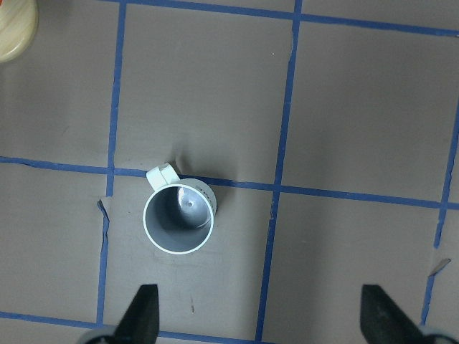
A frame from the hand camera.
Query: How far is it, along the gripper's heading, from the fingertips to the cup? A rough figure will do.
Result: Roughly 32 cm.
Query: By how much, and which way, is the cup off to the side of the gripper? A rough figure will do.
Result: Left: 9 cm.
